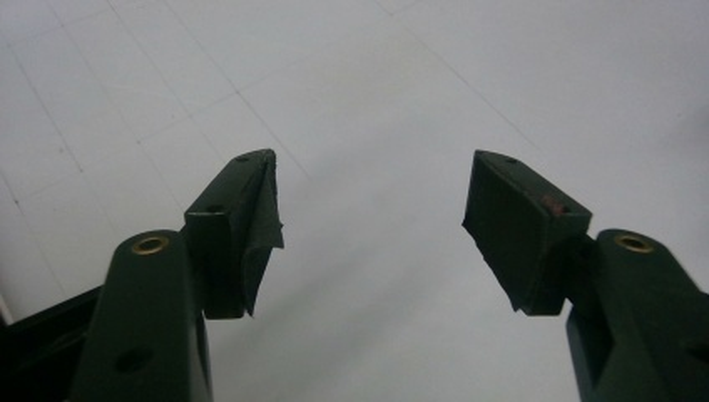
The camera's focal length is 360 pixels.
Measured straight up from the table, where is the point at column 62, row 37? 0.0 centimeters.
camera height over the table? 17.3 centimeters.
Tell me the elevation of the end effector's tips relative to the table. 7.8 centimeters.
